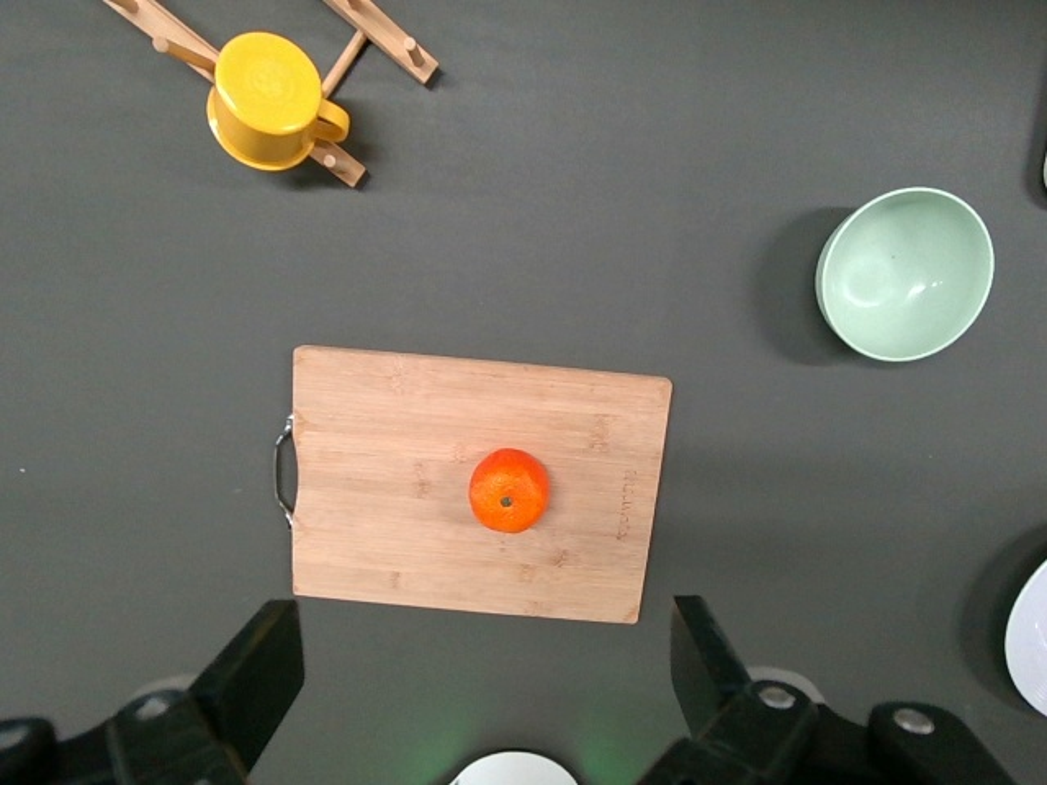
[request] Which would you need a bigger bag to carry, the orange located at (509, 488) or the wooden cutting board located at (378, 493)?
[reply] The wooden cutting board
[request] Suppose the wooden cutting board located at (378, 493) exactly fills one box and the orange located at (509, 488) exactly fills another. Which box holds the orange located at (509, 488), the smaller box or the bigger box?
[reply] The smaller box
